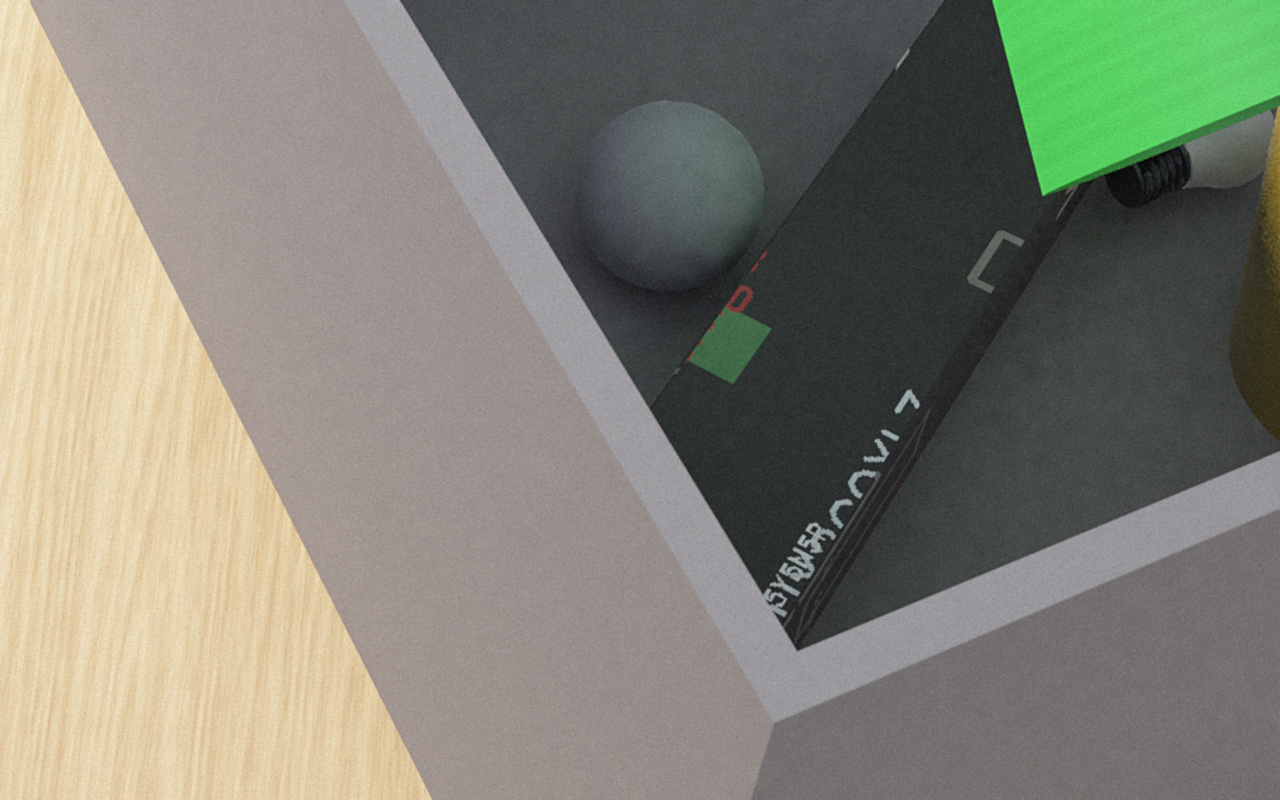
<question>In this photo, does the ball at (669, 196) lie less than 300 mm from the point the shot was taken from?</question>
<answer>No.</answer>
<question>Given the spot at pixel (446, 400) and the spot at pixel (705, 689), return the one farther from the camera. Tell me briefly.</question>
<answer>The spot at pixel (446, 400) is further away.</answer>
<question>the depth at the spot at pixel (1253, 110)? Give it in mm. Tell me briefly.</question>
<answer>Estimated at 471 mm.</answer>
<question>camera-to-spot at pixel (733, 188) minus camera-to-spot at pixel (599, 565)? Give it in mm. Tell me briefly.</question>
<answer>My estimate is 183 mm.</answer>
